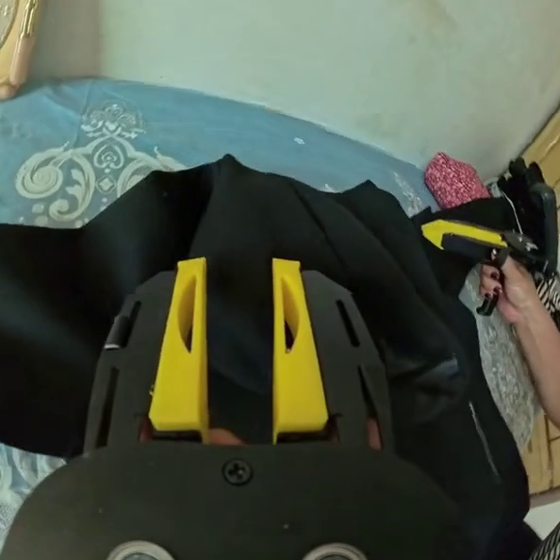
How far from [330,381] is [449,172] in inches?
38.45

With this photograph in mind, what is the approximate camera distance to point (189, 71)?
45.4cm

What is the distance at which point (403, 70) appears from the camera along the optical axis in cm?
58.5

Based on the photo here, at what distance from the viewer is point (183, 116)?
0.41 m

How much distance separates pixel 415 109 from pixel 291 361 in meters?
0.98

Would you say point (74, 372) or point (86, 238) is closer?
point (74, 372)

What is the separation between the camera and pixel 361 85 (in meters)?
0.61

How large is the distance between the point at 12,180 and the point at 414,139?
1105mm

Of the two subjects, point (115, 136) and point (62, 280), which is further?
point (115, 136)

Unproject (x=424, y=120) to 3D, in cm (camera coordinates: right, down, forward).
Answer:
(52.9, -54.5, 76.5)

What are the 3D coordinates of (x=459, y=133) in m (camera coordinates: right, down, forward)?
(0.751, -0.573, 0.851)

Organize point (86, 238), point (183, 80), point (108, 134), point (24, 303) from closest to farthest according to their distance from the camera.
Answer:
point (24, 303), point (86, 238), point (108, 134), point (183, 80)

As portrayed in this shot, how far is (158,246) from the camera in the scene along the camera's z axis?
218 mm

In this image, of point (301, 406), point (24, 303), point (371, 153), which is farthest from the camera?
point (371, 153)

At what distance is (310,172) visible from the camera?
499 millimetres

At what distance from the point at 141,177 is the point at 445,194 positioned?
90.5cm

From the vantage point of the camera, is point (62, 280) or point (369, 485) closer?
point (369, 485)

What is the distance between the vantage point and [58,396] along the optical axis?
127mm

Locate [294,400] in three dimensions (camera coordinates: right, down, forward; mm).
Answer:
(5, 33, 69)

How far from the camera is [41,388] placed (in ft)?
0.40

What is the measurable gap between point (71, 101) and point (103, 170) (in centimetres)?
22.1

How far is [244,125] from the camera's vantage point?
48.1 centimetres

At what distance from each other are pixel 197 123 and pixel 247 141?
0.328 ft
